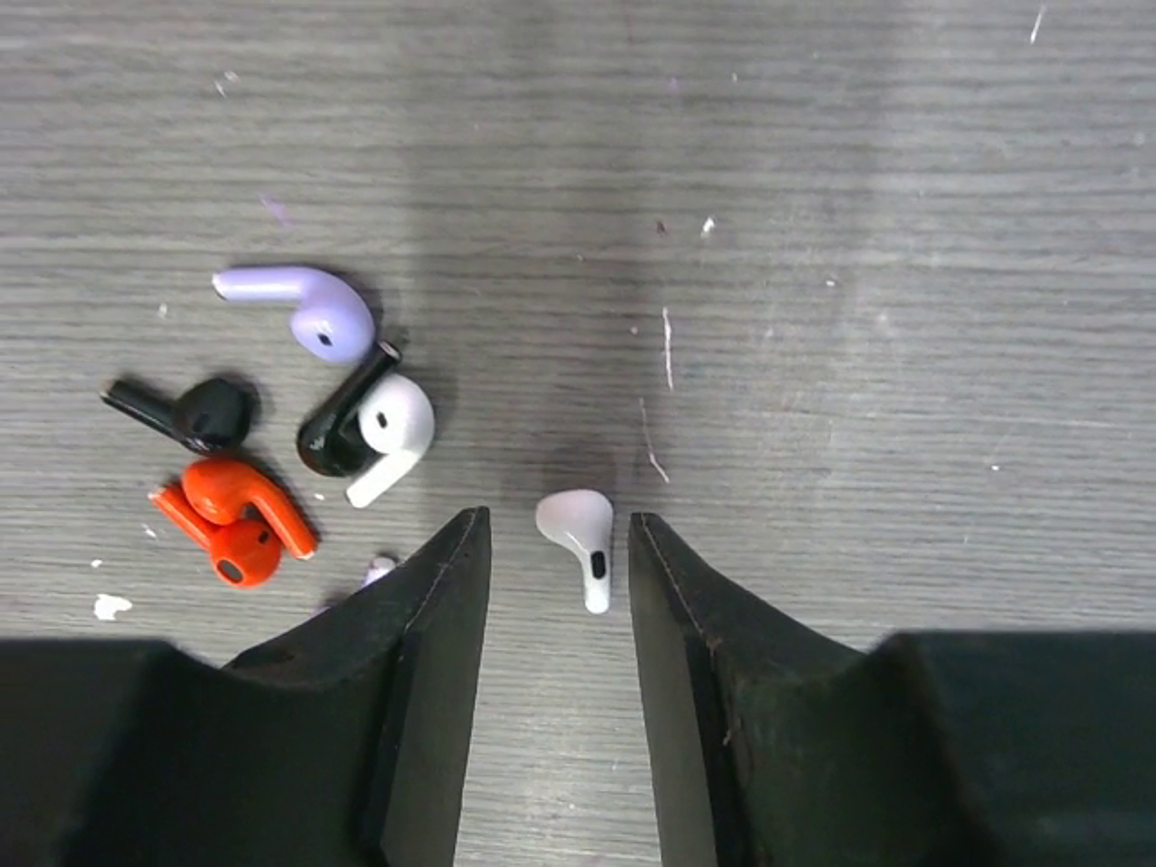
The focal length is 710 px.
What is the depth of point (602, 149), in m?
0.13
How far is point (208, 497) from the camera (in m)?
0.15
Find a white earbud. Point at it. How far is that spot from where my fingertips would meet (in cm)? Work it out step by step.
Where the fingertips would meet: at (557, 526), depth: about 14.9 cm
White earbud: at (394, 414), depth: about 14.2 cm
Ahead = object depth - fingertip depth = 14.2 - 14.9 = -0.7 cm
Right of the fingertips: about -3.3 cm
Down from the fingertips: about -2.3 cm
Straight-line distance = sqrt(ahead^2 + right^2 + down^2) = sqrt((-0.7)^2 + (-3.3)^2 + (-2.3)^2) = 4.1 cm
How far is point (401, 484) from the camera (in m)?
0.16
